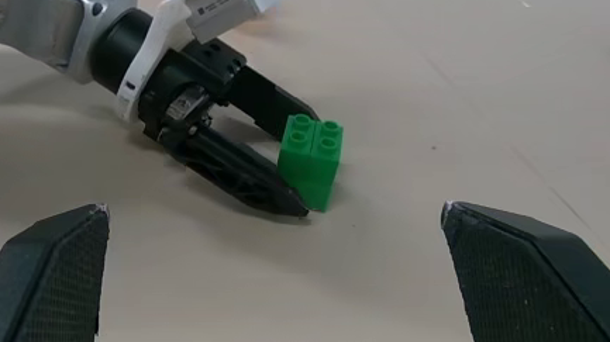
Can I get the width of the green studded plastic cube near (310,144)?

~3 cm

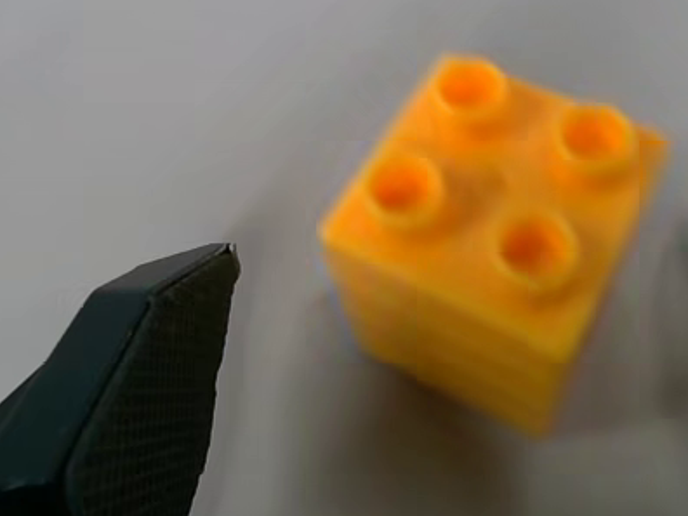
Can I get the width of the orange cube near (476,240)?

~3 cm

